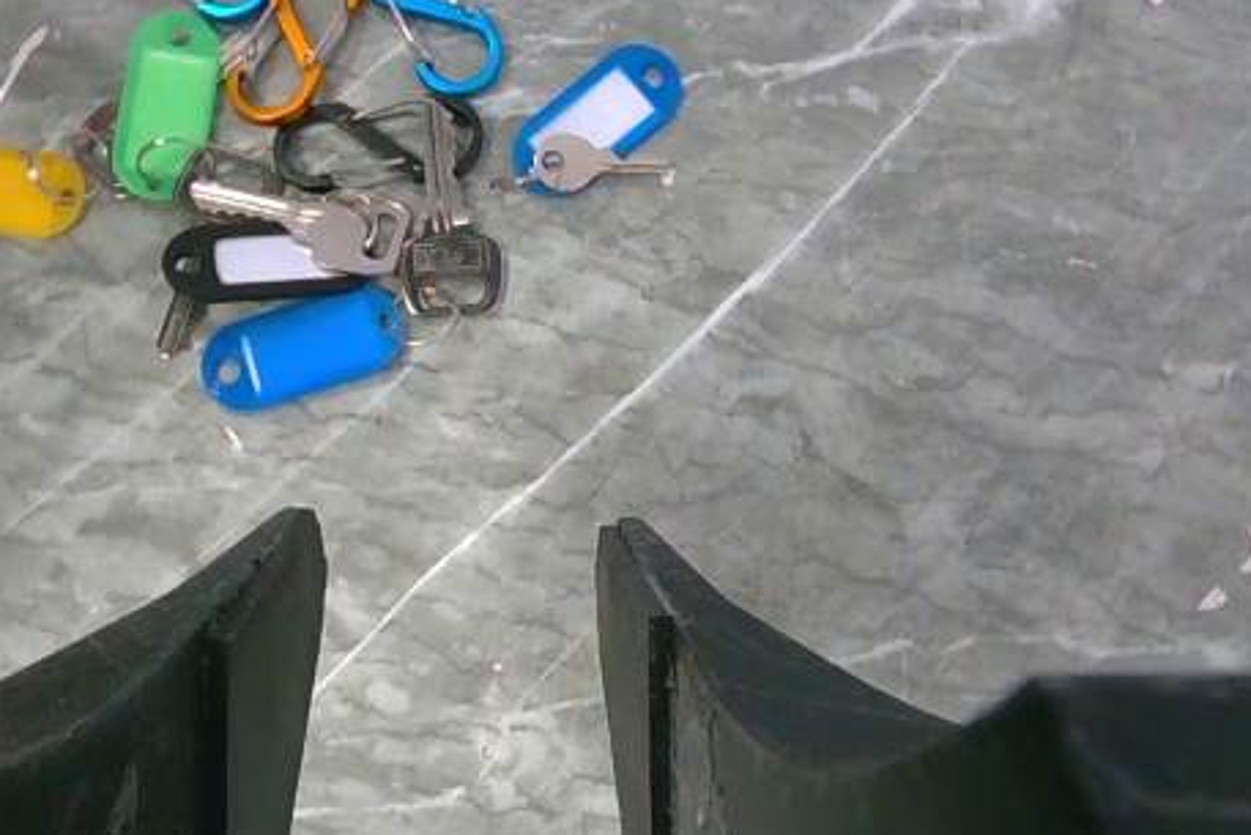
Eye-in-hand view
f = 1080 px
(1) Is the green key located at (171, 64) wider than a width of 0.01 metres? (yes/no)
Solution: yes
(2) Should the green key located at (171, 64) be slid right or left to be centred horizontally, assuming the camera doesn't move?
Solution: right
